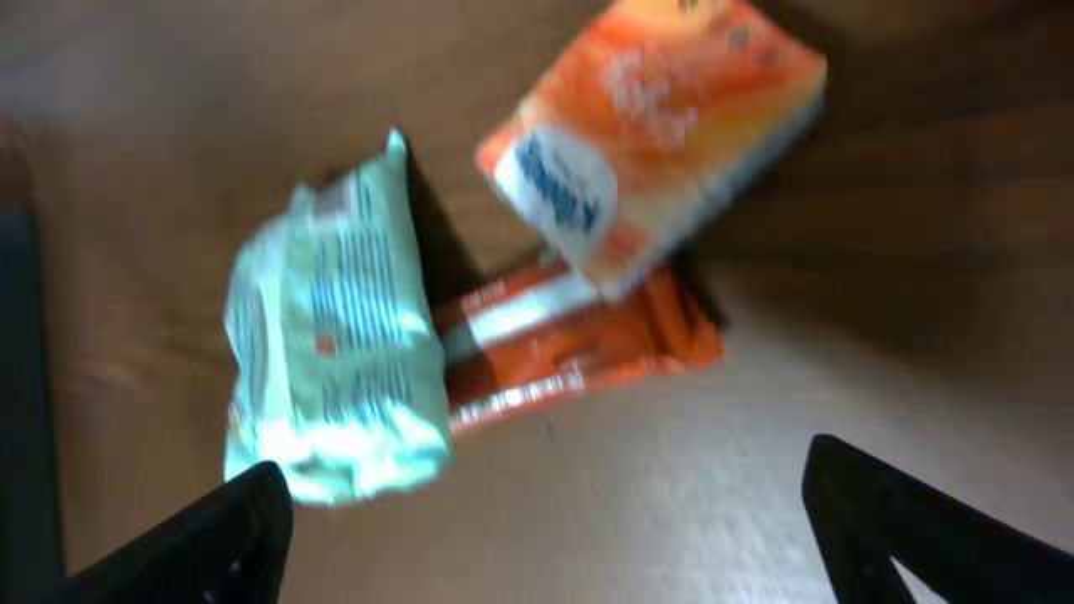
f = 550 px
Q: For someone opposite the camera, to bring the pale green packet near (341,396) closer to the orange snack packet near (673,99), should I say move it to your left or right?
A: left
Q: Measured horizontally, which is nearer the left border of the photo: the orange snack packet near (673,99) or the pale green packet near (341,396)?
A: the pale green packet
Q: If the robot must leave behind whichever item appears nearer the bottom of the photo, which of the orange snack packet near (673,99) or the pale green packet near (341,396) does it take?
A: the orange snack packet
